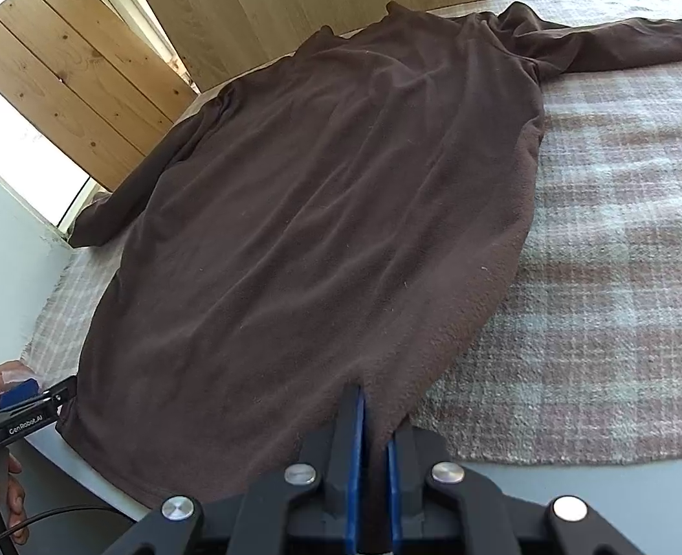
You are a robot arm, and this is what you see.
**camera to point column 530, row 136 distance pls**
About 249 mm

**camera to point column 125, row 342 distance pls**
About 321 mm

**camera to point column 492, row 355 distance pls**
About 205 mm

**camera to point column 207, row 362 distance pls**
About 262 mm

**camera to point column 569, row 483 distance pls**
About 152 mm

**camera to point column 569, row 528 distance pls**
About 56 mm

